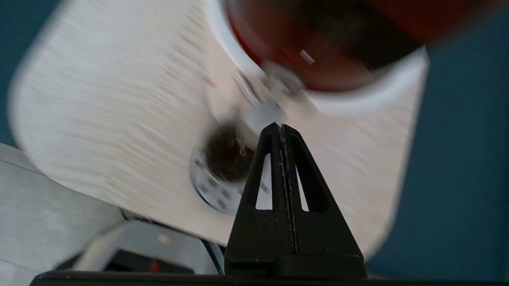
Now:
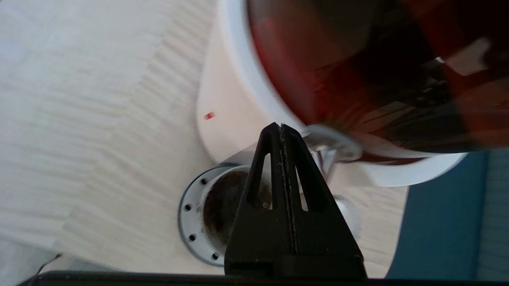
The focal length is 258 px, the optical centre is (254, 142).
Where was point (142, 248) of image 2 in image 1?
[165, 200]
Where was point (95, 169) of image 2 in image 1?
[128, 137]
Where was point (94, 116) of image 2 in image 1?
[127, 97]
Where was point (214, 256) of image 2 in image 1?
[224, 204]
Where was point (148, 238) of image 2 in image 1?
[170, 192]
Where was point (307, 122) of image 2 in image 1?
[257, 61]
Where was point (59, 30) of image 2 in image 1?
[100, 32]
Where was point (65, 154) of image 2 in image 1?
[106, 126]
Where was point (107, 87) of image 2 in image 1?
[137, 74]
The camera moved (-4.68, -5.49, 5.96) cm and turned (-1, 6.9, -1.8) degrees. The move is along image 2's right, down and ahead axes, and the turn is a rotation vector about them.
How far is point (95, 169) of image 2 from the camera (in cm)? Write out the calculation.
Match in image 1: (128, 137)
Lens distortion: small
Without the rotation = (128, 137) rotated by (1, -6.9, 1.8) degrees = (87, 127)
Parallax in y = 127 − 169 = -42 px
Pixels from centre = 127 − 142 = -15 px
Depth = (focal length × move down − pixels from centre × move ahead) / parallax = (258 × (-5.49) − (-15) × 5.96) / (-42) = (-1416.42 − (-89.4)) / (-42) = -1327.02 / (-42) = 31.6 cm
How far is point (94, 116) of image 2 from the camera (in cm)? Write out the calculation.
Match in image 1: (127, 97)
Lens distortion: small
Without the rotation = (127, 97) rotated by (1, -6.9, 1.8) degrees = (87, 84)
Parallax in y = 84 − 116 = -32 px
Pixels from centre = 84 − 142 = -58 px
Depth = (focal length × move down − pixels from centre × move ahead) / parallax = (258 × (-5.49) − (-58) × 5.96) / (-32) = (-1416.42 − (-345.68)) / (-32) = -1070.74 / (-32) = 33.5 cm
